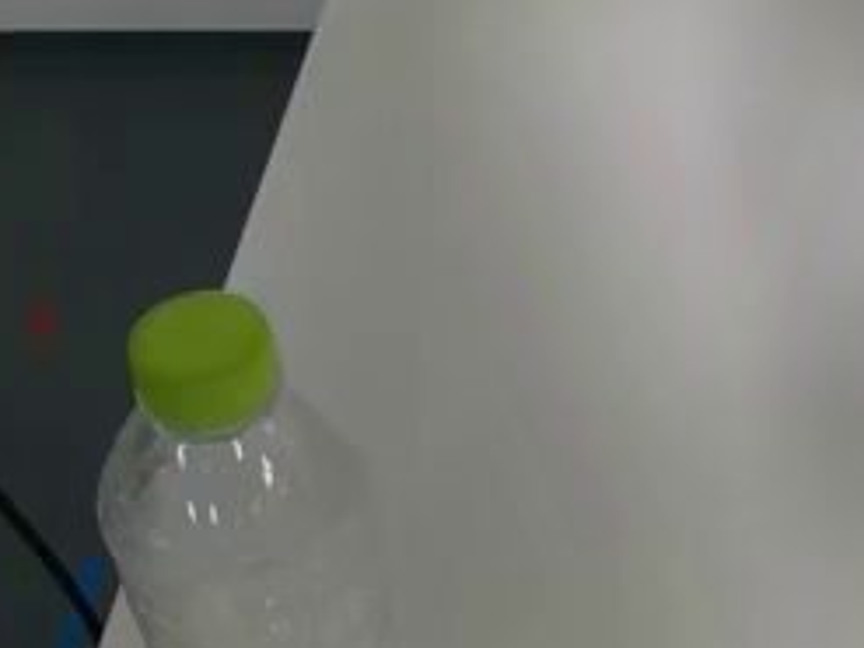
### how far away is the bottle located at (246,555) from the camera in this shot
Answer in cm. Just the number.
31.3

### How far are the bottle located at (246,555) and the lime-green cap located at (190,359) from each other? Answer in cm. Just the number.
4.9

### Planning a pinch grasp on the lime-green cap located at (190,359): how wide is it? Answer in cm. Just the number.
3.1

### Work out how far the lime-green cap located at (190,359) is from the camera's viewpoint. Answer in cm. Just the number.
29.4

